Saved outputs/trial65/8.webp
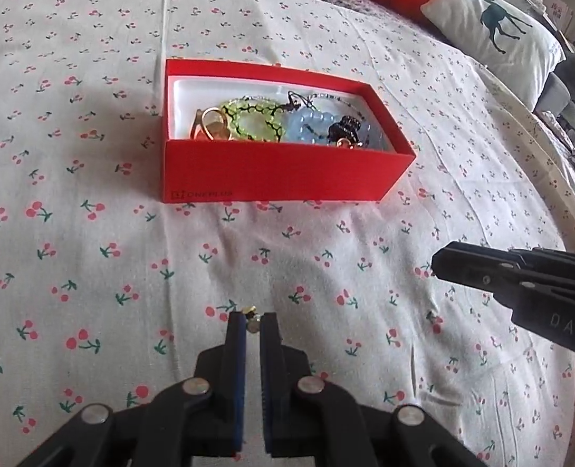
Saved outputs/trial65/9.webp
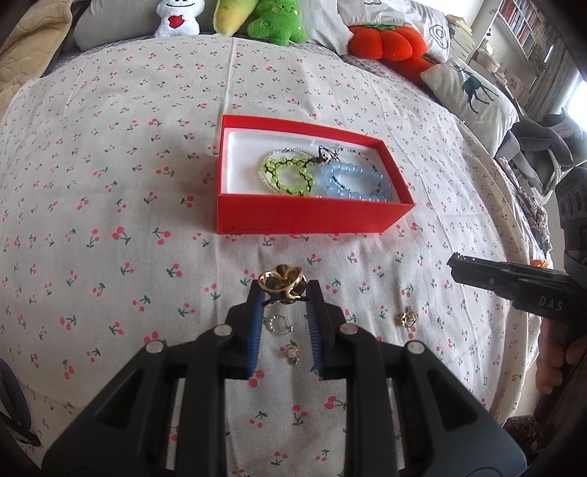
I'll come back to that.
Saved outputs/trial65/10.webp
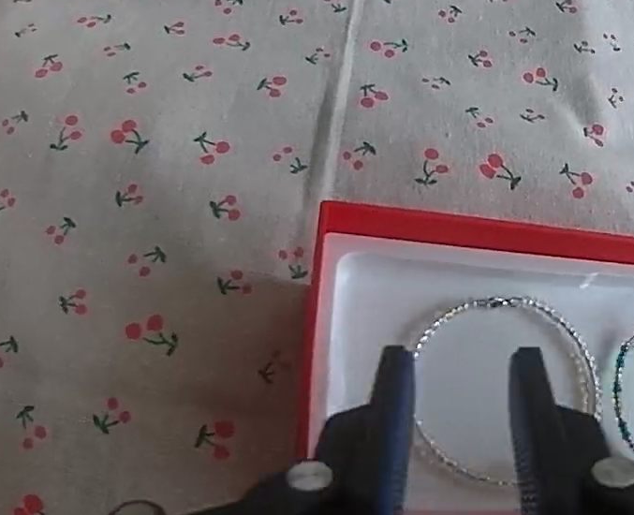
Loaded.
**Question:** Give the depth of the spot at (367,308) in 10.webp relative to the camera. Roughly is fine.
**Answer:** 17 cm

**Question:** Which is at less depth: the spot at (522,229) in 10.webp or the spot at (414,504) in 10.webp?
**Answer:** The spot at (414,504) in 10.webp

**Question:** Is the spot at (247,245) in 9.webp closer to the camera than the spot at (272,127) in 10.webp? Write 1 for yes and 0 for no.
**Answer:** 1

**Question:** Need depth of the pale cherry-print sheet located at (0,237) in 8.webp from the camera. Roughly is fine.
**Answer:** 14 cm

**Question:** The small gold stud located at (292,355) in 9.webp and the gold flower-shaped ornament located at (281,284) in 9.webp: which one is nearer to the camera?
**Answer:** The gold flower-shaped ornament

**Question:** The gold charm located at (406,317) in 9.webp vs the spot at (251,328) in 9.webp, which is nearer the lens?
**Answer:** The spot at (251,328) in 9.webp

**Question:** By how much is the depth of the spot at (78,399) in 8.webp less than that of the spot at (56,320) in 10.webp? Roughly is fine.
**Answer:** 7 cm

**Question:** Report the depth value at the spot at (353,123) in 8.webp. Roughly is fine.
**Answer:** 23 cm

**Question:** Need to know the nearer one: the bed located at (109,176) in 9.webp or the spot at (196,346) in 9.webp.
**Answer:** The spot at (196,346) in 9.webp

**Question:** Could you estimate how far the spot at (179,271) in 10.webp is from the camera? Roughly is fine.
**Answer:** 20 cm

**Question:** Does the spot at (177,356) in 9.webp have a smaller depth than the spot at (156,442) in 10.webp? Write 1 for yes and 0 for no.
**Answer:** 1

